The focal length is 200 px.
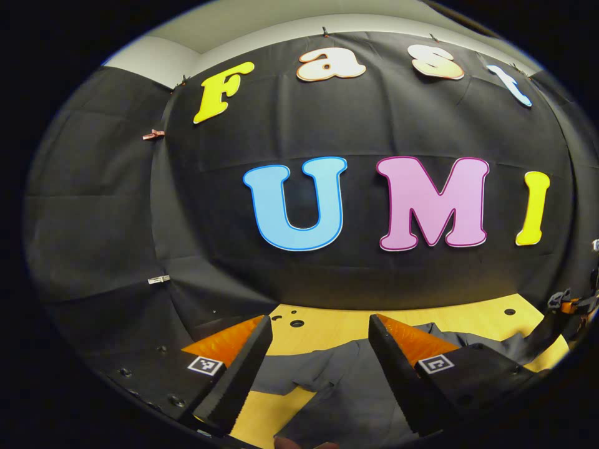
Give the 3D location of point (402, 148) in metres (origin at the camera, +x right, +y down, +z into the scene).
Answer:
(0.280, -0.243, 0.463)

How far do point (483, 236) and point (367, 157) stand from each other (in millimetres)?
461

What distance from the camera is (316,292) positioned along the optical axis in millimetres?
727

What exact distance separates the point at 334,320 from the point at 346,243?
1.166 ft

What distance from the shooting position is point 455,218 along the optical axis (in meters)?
0.445

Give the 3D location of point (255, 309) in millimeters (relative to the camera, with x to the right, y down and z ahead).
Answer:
(-209, 437, 820)

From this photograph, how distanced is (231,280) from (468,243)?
0.910m

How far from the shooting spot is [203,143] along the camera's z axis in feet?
2.171

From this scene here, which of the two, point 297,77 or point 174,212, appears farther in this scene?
point 174,212

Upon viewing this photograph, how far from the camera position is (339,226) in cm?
58.5

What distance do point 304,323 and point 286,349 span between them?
0.161m

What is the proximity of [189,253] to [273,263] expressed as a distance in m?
0.386

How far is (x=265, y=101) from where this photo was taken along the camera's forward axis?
1.870 ft

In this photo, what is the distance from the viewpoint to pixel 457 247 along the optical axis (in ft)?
1.534

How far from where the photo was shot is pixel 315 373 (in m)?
0.388

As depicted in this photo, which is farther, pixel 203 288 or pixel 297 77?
pixel 203 288

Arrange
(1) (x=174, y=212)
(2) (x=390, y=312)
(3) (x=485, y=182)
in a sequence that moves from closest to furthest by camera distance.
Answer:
(3) (x=485, y=182), (2) (x=390, y=312), (1) (x=174, y=212)

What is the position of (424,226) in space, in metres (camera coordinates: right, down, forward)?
(0.355, 0.004, 0.489)

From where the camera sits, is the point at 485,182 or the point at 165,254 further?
the point at 165,254

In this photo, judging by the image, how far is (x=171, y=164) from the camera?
720 mm

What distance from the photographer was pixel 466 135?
14.49 inches

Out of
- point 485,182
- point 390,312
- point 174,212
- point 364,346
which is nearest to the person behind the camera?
point 485,182

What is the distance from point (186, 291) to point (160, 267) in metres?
0.166
